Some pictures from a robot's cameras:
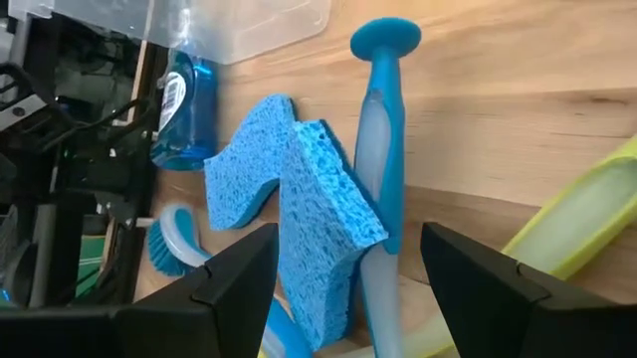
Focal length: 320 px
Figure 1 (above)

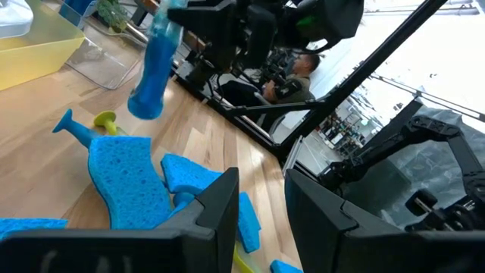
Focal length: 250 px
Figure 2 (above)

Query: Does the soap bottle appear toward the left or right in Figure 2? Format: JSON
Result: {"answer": "left"}
